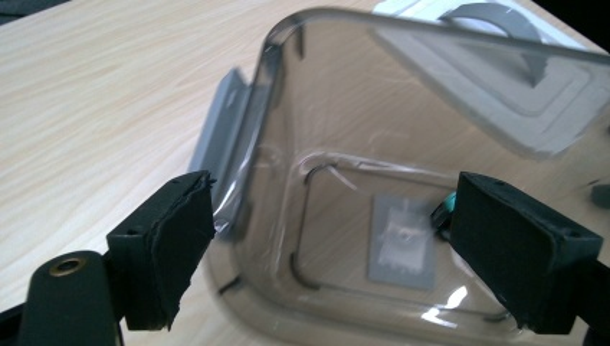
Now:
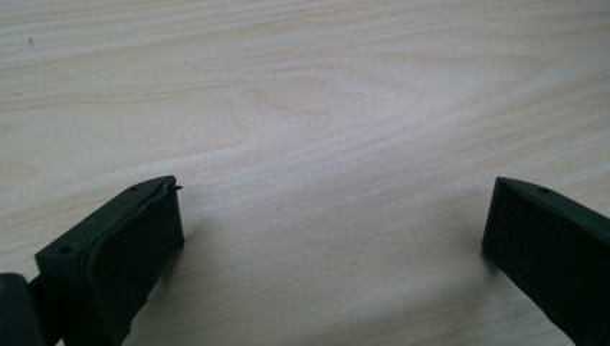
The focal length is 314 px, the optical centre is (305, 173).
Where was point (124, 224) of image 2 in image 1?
on the gripper
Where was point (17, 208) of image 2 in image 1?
out of view
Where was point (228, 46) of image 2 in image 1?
out of view
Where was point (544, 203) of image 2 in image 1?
on the gripper
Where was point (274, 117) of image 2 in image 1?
out of view
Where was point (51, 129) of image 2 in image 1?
out of view
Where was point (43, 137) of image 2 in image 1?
out of view
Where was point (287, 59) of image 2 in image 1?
out of view
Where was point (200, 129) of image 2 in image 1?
out of view
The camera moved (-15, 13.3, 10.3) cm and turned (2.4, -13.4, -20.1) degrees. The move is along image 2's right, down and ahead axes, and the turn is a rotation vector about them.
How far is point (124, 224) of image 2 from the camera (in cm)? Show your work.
In image 1: it moves with the camera, so can't triangulate
Depth by eye ≈ 6.1 cm
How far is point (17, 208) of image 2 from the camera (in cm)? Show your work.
In image 1: out of view, so can't triangulate
Depth by eye ≈ 10.3 cm
